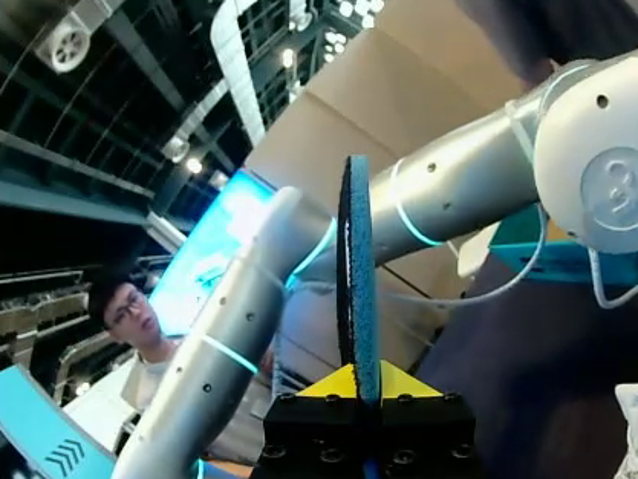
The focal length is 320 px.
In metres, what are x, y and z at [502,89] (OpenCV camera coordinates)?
(1.298, -1.123, 1.898)

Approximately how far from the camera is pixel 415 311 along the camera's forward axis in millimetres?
2105

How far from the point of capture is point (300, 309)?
2060 mm

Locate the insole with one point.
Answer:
(358, 267)

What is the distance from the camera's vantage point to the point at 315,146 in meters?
2.043

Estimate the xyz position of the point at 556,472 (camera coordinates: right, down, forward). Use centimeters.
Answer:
(34.8, 36.9, 29.8)

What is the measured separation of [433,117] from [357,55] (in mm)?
703

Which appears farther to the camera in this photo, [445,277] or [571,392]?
[445,277]

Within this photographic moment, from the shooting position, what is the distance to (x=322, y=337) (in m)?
2.091

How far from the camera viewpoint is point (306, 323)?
2.074 meters

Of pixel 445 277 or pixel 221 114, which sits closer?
pixel 445 277

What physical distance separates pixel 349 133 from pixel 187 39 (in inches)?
143.38

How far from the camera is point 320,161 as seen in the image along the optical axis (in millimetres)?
2048

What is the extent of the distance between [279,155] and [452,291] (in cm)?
151.2

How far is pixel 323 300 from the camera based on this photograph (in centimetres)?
204.6

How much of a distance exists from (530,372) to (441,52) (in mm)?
2228

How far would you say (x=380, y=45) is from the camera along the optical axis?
2018mm

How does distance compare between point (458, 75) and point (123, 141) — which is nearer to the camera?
point (458, 75)
